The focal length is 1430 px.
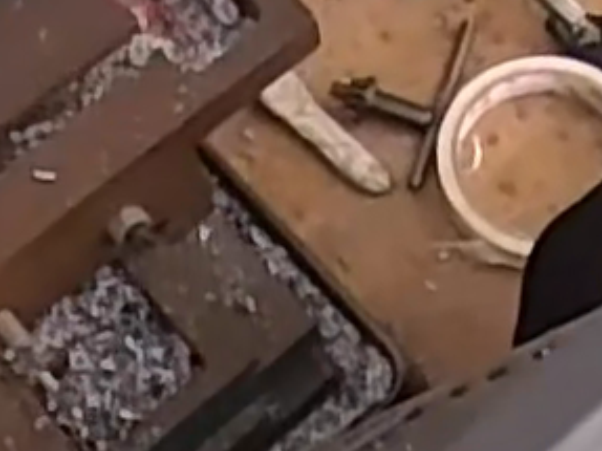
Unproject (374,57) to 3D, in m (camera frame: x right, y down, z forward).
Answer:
(0.033, -0.075, 0.639)

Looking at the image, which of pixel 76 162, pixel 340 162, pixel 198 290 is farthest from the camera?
pixel 340 162

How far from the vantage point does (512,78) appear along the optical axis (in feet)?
2.005

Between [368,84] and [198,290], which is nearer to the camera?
[198,290]

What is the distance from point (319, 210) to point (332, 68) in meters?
0.068

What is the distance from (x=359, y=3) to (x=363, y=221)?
0.109 m

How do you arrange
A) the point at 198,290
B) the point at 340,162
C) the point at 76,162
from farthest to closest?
the point at 340,162 → the point at 198,290 → the point at 76,162

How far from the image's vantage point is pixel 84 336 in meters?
0.528

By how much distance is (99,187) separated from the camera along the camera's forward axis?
46.5 cm

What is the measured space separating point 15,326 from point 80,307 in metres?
0.051

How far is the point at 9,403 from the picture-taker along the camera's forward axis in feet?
1.657

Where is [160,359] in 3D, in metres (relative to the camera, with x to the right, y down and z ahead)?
(-0.050, 0.048, 0.521)

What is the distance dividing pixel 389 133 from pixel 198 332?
0.153 metres

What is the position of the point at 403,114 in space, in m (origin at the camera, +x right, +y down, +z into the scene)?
(0.045, -0.048, 0.617)

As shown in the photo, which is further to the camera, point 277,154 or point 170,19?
point 277,154

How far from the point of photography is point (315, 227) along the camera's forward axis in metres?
0.609

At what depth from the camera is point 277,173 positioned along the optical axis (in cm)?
62.0

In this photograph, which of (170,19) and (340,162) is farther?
(340,162)

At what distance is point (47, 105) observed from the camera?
1.608 ft

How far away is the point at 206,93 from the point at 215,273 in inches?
3.18

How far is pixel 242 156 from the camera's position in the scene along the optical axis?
62.5cm

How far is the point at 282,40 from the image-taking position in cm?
48.0

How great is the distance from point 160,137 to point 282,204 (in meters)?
0.154
